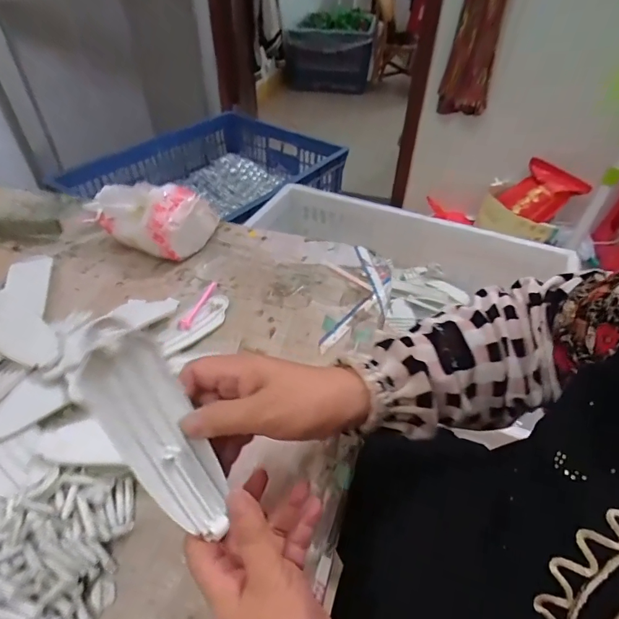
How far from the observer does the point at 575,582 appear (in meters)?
0.17

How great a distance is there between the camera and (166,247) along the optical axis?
57.0 cm

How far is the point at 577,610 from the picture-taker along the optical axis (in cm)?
16.3

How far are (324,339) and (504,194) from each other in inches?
64.46

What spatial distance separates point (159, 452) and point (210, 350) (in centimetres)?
20.9

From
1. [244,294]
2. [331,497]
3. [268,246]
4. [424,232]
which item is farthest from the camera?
[424,232]

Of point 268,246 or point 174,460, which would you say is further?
point 268,246

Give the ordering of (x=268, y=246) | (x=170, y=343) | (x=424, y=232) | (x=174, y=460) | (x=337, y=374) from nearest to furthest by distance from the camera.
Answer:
(x=174, y=460)
(x=337, y=374)
(x=170, y=343)
(x=268, y=246)
(x=424, y=232)

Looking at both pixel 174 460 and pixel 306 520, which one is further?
pixel 306 520

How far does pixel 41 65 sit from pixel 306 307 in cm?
183.4

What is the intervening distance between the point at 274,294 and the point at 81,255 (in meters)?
0.31

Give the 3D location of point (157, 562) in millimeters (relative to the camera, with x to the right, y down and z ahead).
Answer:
(-119, 198, 321)

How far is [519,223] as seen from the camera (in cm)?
173.6

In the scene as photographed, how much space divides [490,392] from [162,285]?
1.416 feet

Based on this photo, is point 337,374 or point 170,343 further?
point 170,343

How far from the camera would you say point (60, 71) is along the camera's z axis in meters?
1.72

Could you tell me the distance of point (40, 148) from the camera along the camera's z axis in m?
1.38

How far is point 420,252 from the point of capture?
1.16 m

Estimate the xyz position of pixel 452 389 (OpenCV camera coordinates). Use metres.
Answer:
(0.109, 0.061, 0.312)

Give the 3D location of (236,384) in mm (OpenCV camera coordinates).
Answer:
(-50, 51, 281)

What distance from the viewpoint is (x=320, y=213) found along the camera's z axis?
4.220ft

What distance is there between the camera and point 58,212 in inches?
27.33

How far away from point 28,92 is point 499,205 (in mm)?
1794
